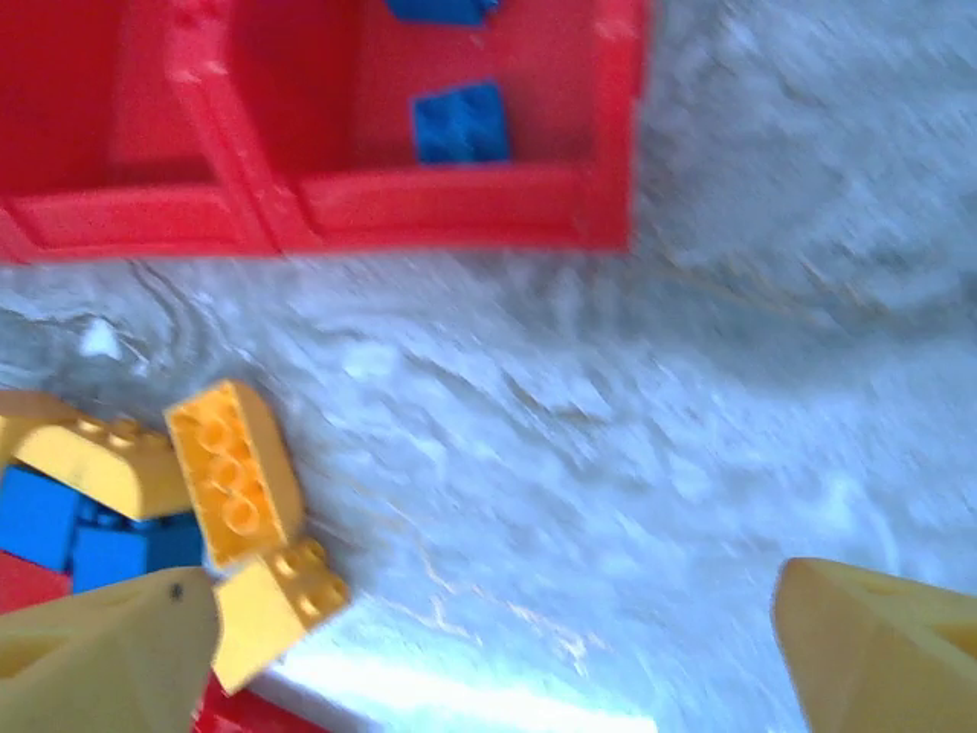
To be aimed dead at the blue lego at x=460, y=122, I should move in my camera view up.
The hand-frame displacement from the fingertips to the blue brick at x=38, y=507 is 17.5 centimeters left, 7.4 centimeters down and 11.4 centimeters forward.
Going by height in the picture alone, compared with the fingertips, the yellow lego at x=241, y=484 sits higher.
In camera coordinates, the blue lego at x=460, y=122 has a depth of 20.6 centimeters.
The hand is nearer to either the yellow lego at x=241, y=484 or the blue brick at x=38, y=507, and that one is the yellow lego.
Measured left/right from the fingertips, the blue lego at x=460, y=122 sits 1.1 centimeters left.
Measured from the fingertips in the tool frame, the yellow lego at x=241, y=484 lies 9.2 centimeters left, 6.0 centimeters down and 10.9 centimeters forward.
